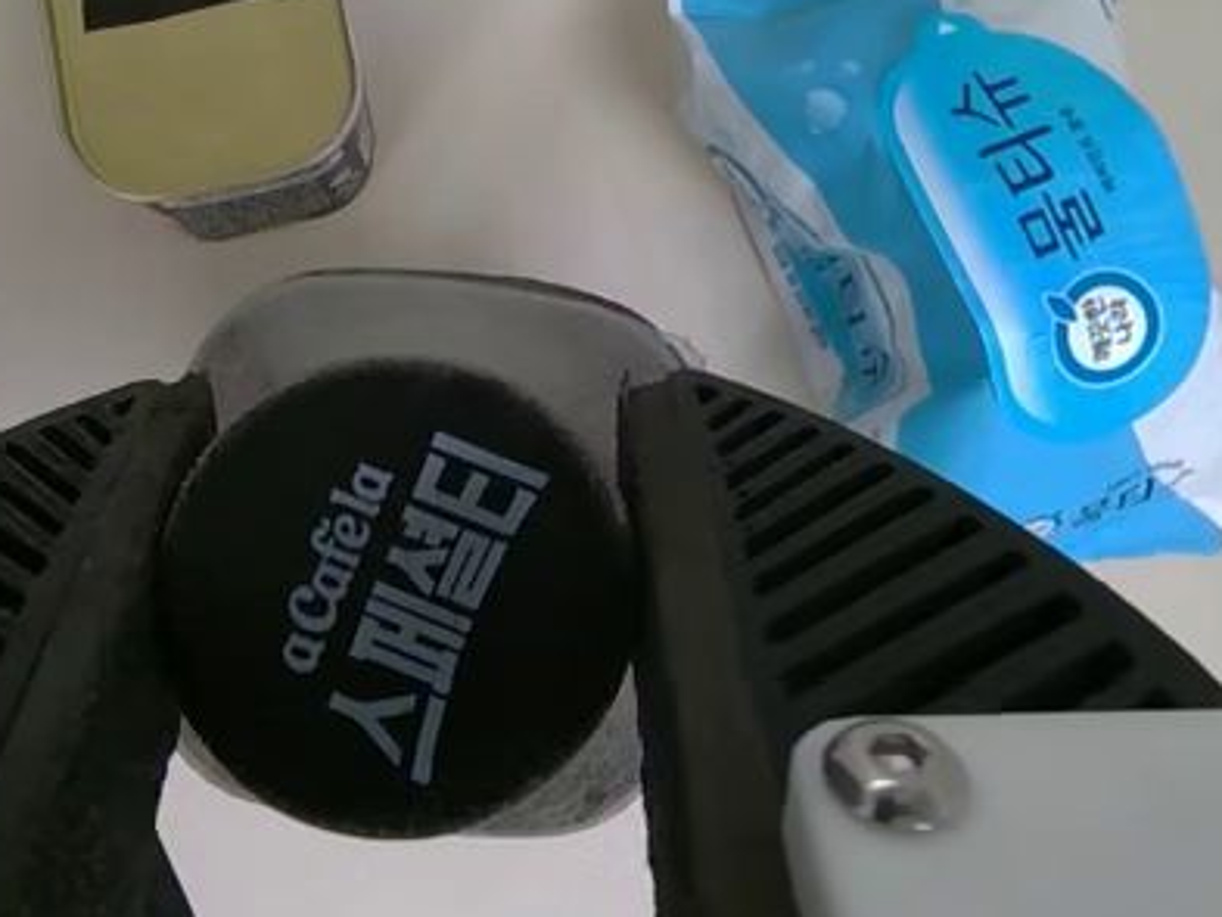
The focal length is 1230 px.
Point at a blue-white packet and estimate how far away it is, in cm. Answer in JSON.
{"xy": [962, 200], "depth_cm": 20.8}
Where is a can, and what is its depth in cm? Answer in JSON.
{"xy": [209, 97], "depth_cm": 22.8}
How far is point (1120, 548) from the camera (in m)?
0.24
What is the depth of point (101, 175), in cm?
22.6
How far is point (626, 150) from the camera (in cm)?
27.5
